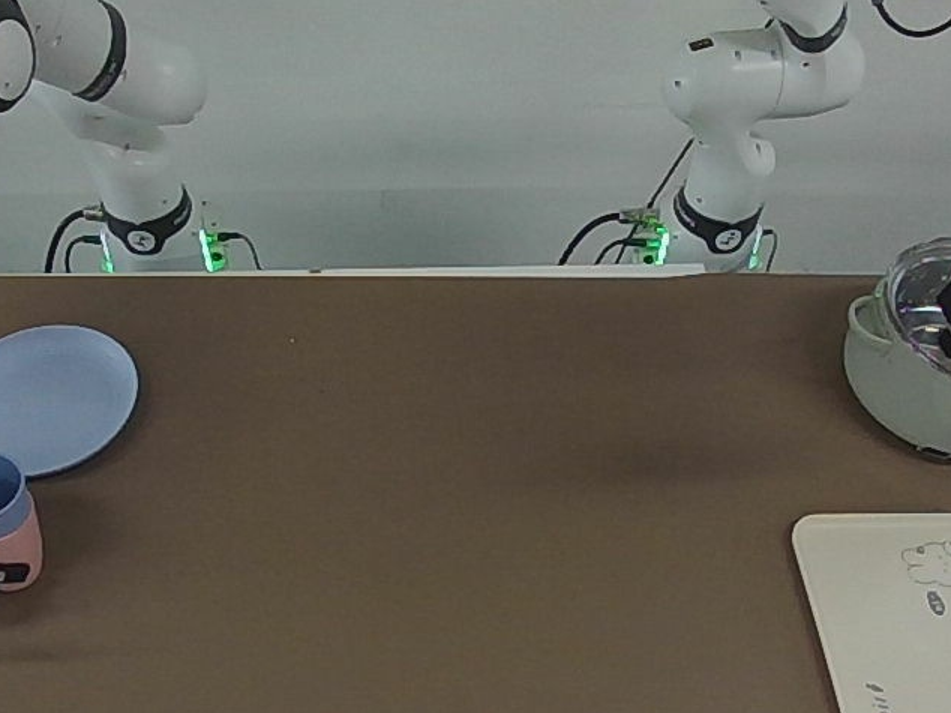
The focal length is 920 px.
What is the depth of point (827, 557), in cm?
99.7
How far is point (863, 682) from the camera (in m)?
0.92
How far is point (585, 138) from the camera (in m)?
1.82
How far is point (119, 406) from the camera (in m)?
1.10
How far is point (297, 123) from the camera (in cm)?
176.1
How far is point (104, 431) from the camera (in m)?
1.07
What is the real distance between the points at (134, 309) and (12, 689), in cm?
51.8
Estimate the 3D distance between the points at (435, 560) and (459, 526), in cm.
5.1
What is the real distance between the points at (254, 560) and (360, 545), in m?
0.12
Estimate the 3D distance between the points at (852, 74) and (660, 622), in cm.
71.1
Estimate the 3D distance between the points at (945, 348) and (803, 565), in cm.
33.0
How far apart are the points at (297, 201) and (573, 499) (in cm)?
113.0
